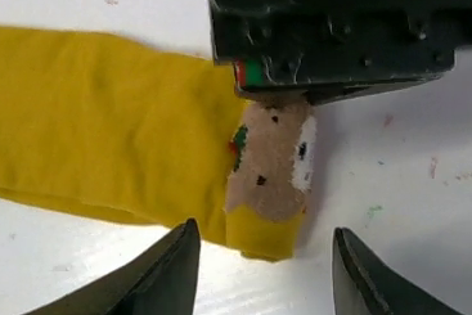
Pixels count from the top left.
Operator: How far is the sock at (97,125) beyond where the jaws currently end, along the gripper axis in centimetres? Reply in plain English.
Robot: Approx. 8.5 centimetres.
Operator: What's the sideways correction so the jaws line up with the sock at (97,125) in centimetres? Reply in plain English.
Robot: Maybe 8.3 centimetres left.
